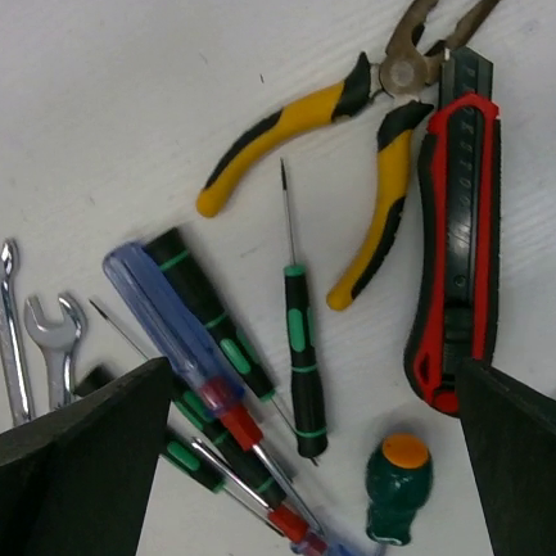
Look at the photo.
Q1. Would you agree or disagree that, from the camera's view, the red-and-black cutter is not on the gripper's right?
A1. disagree

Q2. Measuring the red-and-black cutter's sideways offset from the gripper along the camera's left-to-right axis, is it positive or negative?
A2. positive

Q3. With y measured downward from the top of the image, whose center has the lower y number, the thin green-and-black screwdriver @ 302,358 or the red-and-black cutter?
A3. the red-and-black cutter

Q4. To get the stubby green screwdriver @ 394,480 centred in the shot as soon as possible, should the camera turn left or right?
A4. right

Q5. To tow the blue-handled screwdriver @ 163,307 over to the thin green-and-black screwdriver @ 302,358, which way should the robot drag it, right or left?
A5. right

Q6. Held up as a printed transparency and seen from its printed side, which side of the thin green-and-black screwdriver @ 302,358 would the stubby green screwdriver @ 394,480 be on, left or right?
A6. right

